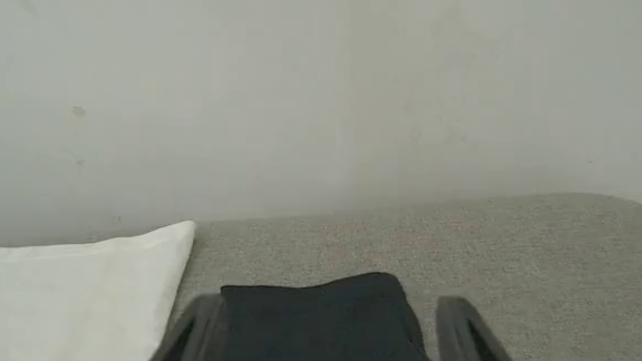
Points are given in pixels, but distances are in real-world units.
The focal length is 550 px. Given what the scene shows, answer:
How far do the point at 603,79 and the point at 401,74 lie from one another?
164 mm

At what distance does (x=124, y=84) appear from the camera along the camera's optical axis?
17.42 inches

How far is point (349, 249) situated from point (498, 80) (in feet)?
0.650

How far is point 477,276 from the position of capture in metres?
0.319

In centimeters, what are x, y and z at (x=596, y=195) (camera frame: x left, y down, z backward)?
(-20.8, 1.1, -41.5)

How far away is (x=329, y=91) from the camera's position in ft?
1.477

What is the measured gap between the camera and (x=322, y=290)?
306mm

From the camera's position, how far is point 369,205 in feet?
1.680

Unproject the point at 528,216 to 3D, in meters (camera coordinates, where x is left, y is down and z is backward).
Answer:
(-0.142, 0.025, -0.376)

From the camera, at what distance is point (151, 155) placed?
479 millimetres

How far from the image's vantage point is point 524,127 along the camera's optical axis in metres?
0.471

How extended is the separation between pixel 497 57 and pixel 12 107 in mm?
385

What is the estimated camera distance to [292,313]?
0.292 m

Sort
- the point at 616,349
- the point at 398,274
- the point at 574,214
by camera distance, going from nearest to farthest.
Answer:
the point at 616,349 < the point at 398,274 < the point at 574,214

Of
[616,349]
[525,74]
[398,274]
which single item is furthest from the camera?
[525,74]

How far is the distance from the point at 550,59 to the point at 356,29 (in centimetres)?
15.4

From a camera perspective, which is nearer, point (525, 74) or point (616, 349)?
point (616, 349)

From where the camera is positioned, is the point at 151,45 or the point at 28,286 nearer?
the point at 28,286

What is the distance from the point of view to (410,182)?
1.639 feet

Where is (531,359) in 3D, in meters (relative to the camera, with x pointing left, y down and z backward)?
(-0.103, 0.088, -0.262)

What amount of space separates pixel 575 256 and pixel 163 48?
1.065 feet
